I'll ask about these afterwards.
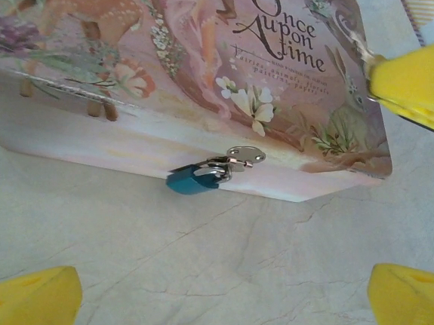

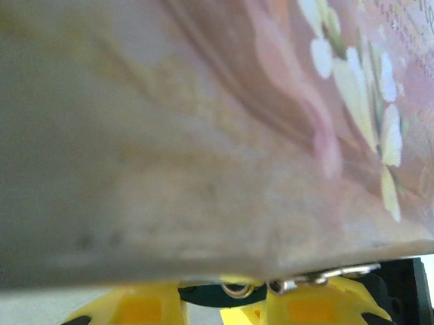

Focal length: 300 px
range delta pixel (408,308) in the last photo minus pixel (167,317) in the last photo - 8 cm
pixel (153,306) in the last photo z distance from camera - 7 cm
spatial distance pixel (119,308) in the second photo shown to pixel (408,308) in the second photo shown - 14 cm
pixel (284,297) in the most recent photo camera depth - 7 cm
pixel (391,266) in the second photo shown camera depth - 15 cm
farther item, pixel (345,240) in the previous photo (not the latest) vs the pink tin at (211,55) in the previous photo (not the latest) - pixel (345,240) in the previous photo (not the latest)
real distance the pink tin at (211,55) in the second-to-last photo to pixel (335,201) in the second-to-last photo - 21 cm
